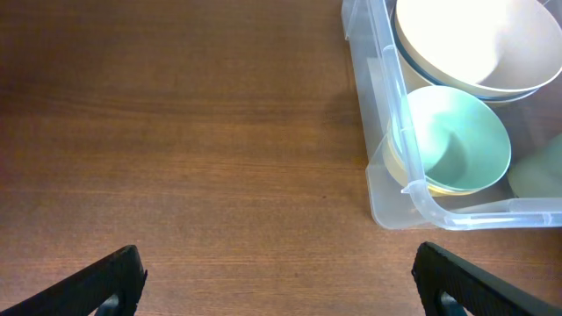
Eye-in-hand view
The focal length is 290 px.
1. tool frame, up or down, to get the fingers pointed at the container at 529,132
down
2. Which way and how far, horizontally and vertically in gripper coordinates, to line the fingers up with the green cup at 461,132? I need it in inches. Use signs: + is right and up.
(8.2, -1.8)
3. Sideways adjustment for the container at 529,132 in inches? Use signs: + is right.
13.1
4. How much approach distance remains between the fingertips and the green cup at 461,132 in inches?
9.4
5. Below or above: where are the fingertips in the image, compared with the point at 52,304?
above
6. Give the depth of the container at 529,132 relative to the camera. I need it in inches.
14.9
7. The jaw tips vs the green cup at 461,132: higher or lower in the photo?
lower
